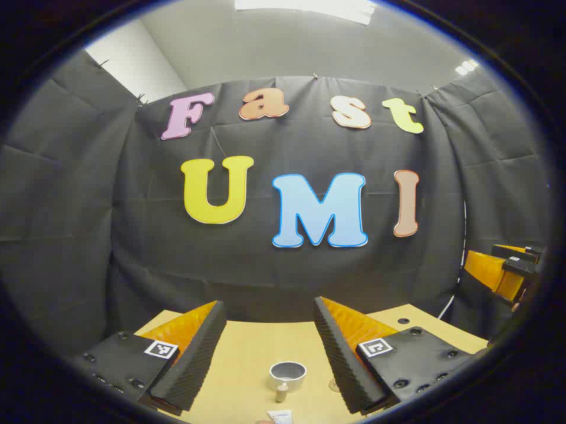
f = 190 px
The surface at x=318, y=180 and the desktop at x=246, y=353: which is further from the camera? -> surface at x=318, y=180
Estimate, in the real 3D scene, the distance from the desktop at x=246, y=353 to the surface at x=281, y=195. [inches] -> 26.7
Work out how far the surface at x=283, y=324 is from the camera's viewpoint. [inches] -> 25.5
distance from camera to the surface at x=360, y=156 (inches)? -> 30.5
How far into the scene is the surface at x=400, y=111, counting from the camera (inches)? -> 32.8
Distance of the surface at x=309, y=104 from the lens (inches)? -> 32.9
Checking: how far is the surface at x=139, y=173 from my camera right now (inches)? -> 30.4
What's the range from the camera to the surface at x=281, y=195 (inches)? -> 29.5
